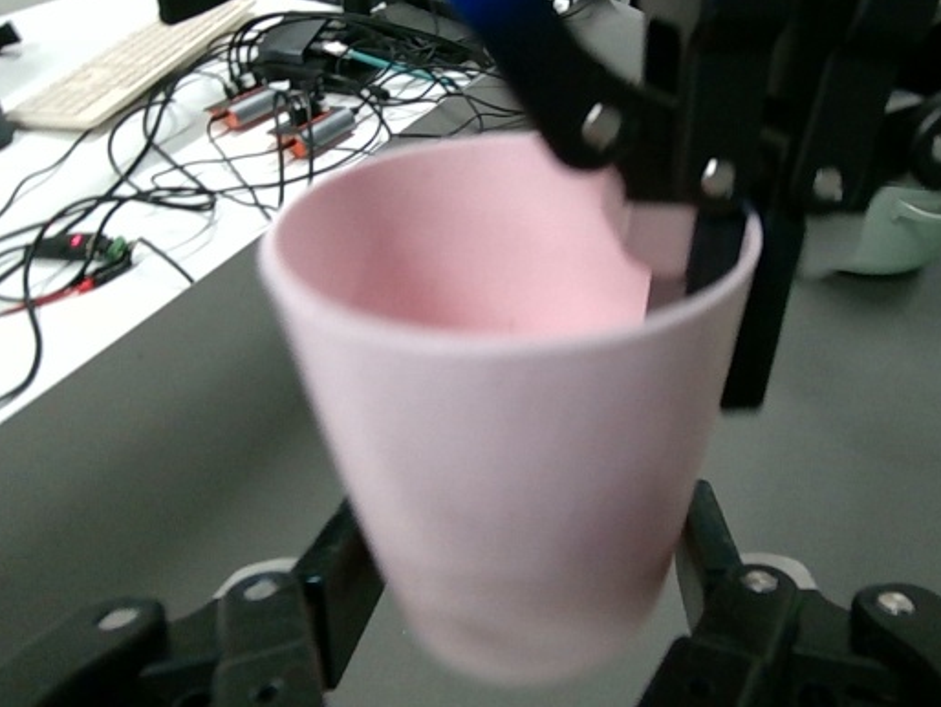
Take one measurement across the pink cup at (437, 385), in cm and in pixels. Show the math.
Physical size ≈ 6.4 cm
Opposite edges: (290, 340), (698, 465)
Size in the image = √((698 - 290)² + (465 - 340)²) = 427 px
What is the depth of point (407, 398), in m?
0.08
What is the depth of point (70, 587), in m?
0.47
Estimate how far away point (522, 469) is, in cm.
9.0
